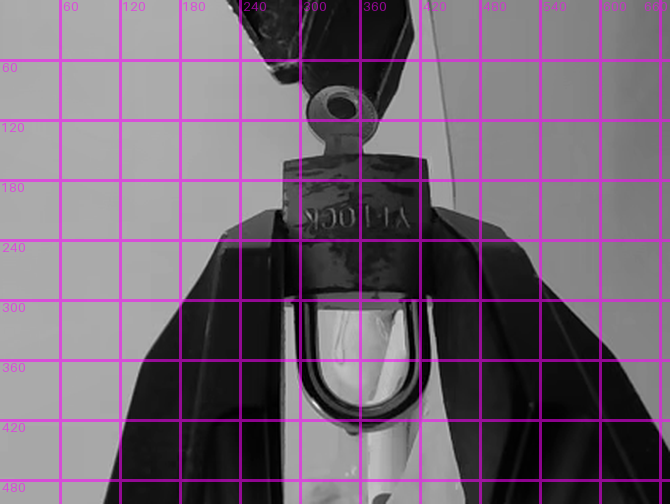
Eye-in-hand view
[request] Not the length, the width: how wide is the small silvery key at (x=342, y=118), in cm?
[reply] 1.2 centimetres.
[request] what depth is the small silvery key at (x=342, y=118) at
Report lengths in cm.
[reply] 10.5 centimetres.
